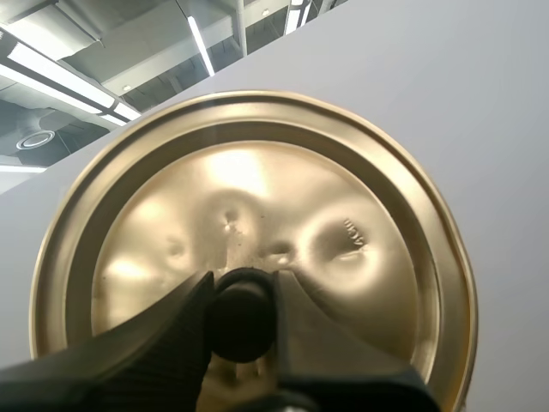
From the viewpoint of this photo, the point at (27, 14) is 415 millimeters away.
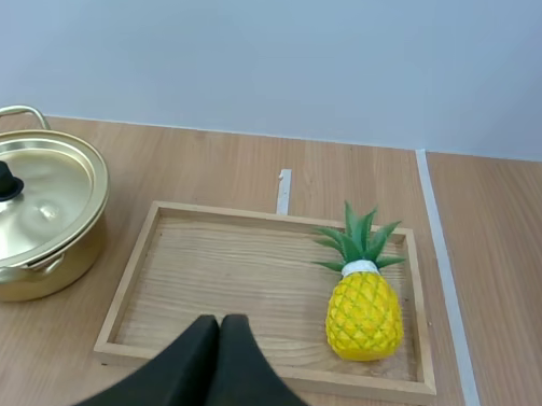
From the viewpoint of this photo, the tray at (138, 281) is 374 millimeters away.
